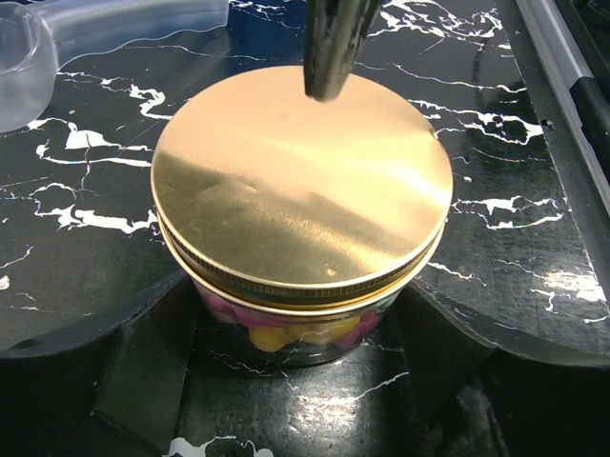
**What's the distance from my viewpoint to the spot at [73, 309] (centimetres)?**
approx. 14.4 centimeters

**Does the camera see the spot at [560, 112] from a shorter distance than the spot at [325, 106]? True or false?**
false

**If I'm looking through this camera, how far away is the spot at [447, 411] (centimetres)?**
approx. 9.4 centimeters

